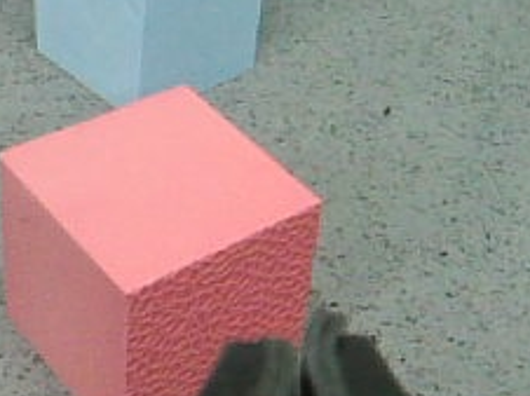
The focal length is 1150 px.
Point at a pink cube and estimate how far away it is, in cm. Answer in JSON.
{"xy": [160, 240], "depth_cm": 27.6}
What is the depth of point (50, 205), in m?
0.283
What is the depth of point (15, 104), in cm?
41.3
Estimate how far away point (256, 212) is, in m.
0.289
